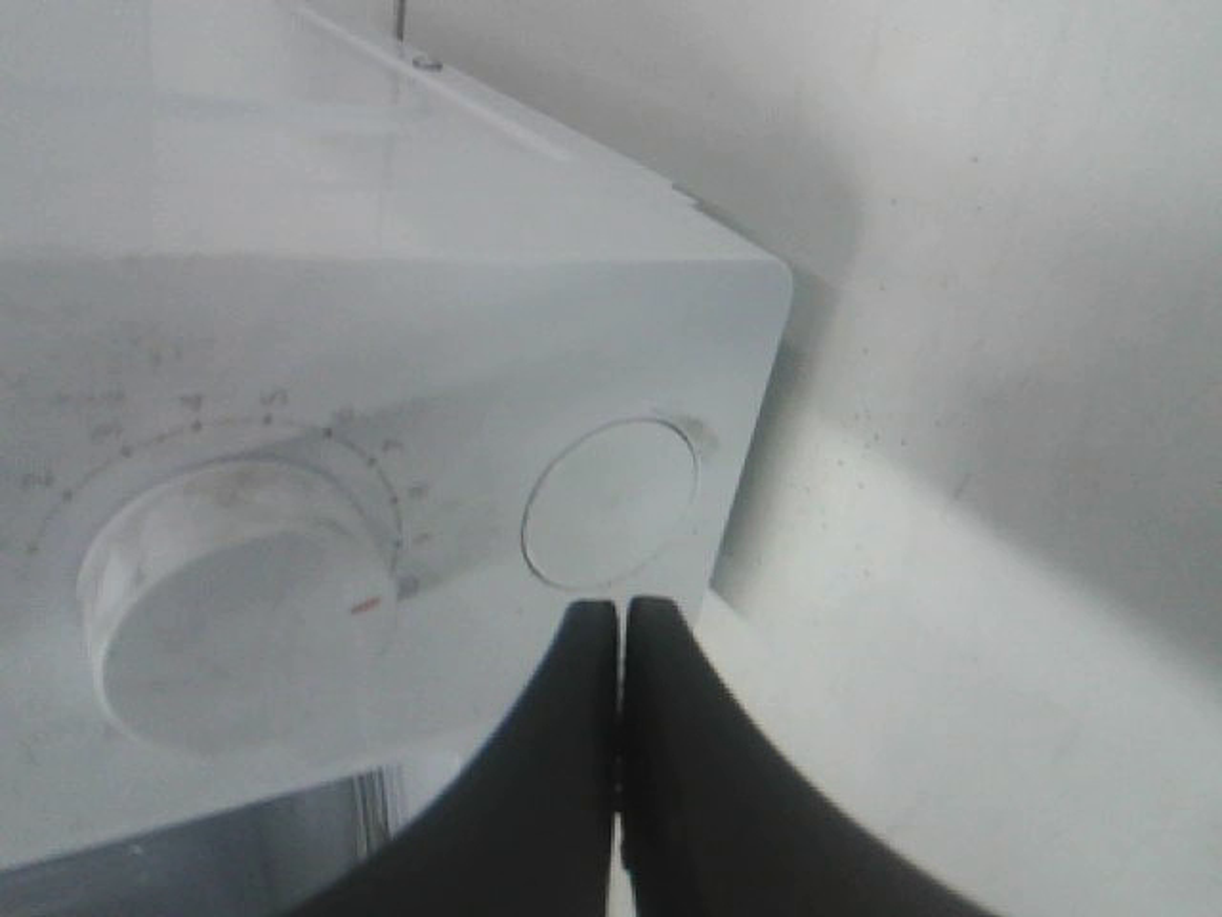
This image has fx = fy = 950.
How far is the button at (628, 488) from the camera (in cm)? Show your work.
Actual size ≈ 3.5 cm
Endpoints: (530, 567), (689, 441)
Size in the image = sqrt((689 - 530)^2 + (567 - 441)^2) = 203 px
Depth = focal length * actual size / size in the image = 950 * 3.5 / 203 = 16.4 cm
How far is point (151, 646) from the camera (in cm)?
11.3
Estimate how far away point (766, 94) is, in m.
0.19
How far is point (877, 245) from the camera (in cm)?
16.8
